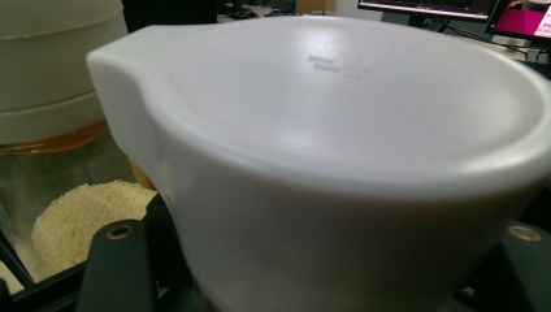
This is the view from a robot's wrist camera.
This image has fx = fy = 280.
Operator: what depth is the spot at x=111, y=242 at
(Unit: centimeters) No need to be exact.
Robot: 7 centimeters.
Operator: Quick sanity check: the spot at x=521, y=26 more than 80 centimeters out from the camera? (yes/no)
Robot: Yes.
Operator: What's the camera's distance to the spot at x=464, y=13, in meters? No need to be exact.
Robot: 1.42 meters.
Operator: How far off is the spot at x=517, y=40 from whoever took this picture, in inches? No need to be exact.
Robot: 56 inches.
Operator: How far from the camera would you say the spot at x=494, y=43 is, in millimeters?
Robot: 1469 millimeters.
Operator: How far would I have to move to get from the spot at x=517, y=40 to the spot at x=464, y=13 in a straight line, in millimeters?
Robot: 299 millimeters.
